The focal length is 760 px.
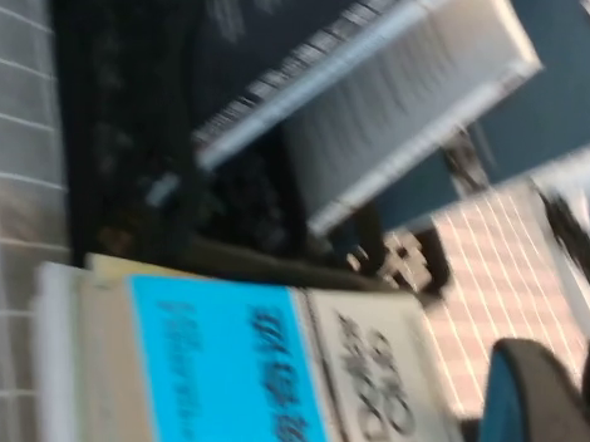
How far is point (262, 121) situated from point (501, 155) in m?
0.21

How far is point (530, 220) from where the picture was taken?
112.5 cm

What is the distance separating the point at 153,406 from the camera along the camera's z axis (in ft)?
0.99

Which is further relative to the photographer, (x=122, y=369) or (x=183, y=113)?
(x=183, y=113)

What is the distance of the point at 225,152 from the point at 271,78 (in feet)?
0.18

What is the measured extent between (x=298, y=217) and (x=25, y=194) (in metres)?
0.15

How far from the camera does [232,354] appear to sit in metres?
0.35

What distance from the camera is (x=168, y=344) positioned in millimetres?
322

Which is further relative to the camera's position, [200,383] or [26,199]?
[26,199]

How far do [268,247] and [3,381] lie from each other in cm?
15.7

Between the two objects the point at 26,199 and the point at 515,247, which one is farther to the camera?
the point at 515,247

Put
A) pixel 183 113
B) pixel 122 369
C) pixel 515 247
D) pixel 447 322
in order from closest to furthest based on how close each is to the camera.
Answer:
pixel 122 369 → pixel 183 113 → pixel 447 322 → pixel 515 247

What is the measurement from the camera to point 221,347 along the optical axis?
0.34 metres

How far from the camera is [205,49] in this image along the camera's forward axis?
38.6 centimetres

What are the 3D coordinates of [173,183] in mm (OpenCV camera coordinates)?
(-60, -18, 375)

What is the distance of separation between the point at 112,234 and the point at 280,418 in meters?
0.13

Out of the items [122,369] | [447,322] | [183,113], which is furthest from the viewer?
[447,322]

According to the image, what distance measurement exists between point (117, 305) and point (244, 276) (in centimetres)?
8.9

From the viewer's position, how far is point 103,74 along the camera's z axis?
0.44 m

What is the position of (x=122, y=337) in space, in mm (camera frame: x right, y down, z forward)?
(-72, 49, 316)

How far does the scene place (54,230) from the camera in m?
0.41

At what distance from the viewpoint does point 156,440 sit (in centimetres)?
29.7

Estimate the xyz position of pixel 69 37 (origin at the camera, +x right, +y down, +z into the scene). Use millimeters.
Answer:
(-142, -116, 473)
